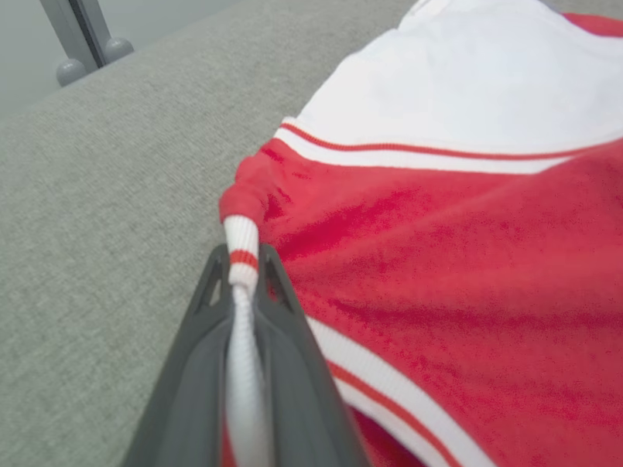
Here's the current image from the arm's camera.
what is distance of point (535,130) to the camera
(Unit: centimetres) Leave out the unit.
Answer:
15.2
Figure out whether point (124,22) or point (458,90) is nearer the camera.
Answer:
point (458,90)
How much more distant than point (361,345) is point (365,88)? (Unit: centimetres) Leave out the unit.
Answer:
6.0
